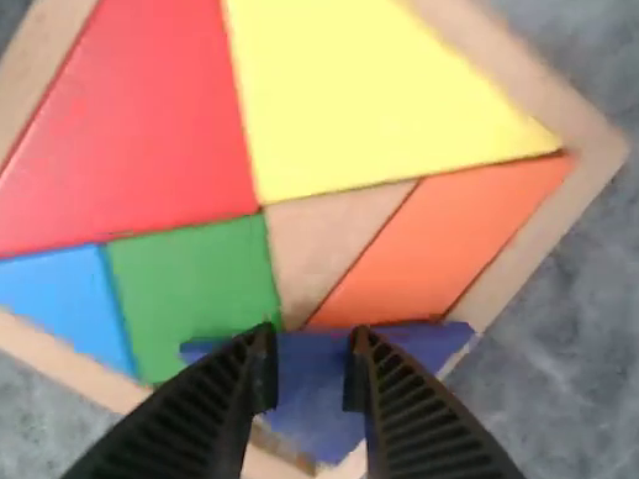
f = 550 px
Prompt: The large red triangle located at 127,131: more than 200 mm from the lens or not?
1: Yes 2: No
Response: 2

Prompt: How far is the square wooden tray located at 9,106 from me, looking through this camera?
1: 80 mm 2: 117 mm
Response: 2

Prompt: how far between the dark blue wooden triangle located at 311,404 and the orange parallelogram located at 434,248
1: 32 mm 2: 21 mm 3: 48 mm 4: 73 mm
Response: 3

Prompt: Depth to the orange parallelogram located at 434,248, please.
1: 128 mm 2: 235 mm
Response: 1

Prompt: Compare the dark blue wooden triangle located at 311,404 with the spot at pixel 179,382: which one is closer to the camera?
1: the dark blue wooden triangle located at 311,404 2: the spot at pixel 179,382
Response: 2

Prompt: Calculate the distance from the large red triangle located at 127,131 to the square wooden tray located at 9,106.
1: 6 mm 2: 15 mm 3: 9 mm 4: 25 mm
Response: 4

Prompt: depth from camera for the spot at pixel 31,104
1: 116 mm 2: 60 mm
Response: 1

